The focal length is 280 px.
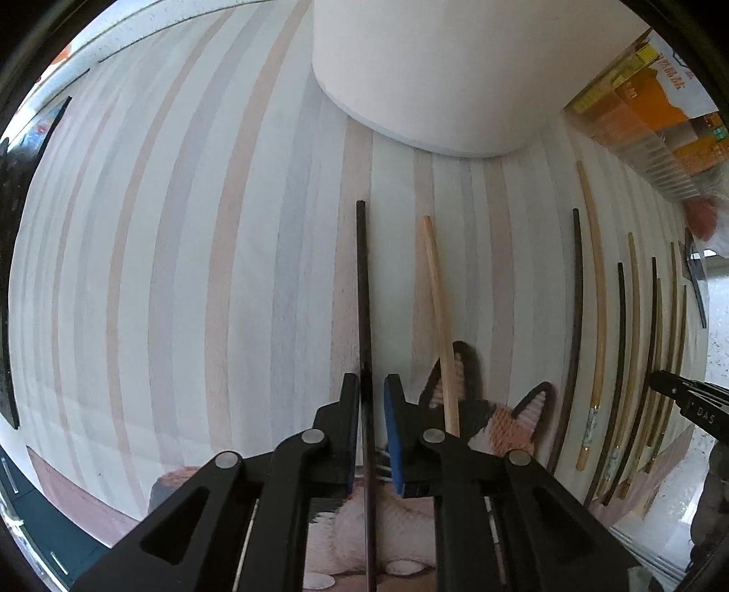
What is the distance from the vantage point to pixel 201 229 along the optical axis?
0.345 feet

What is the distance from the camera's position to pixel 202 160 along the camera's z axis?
105 millimetres

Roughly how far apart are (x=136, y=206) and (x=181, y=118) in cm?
5.5

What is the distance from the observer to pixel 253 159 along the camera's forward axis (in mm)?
109

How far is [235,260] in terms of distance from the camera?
108 millimetres

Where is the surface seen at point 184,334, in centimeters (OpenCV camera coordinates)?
(-7.9, 1.2, 10.3)

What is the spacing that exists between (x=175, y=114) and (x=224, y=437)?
175mm

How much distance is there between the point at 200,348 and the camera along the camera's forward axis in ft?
0.344

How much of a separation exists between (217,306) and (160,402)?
0.185 feet

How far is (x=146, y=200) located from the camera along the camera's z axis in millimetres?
100

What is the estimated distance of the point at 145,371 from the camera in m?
0.099

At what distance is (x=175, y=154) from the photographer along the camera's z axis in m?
0.103

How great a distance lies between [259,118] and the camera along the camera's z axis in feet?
0.356

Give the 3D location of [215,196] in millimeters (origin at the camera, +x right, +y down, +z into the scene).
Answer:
(-68, -50, 106)

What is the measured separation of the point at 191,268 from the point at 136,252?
1.44 inches

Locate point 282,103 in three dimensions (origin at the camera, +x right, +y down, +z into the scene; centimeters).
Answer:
(-4.3, -10.5, 11.1)
